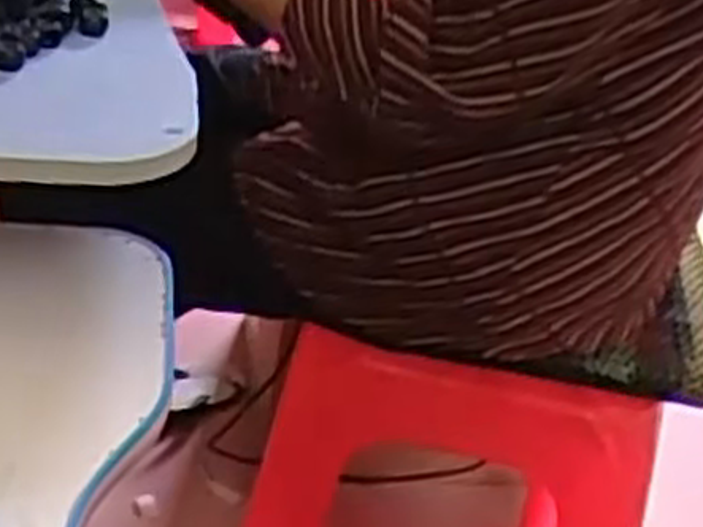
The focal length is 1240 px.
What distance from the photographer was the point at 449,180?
0.824m

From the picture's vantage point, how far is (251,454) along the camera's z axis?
140.5 centimetres

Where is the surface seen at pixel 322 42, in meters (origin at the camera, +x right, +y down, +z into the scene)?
(-0.021, -0.142, 0.812)

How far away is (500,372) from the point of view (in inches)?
36.06

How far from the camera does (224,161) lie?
100.2 centimetres

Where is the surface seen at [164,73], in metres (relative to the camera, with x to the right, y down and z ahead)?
(-0.110, -0.110, 0.720)

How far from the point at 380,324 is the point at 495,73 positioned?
213mm

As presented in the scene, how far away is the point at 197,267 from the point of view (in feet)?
3.398

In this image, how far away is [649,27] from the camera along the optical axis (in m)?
0.750

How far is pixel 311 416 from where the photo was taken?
98.3 cm

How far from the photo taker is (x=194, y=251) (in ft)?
3.371

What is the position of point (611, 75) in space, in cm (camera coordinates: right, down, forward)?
(14.9, -11.0, 76.9)

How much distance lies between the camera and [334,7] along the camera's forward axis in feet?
2.561
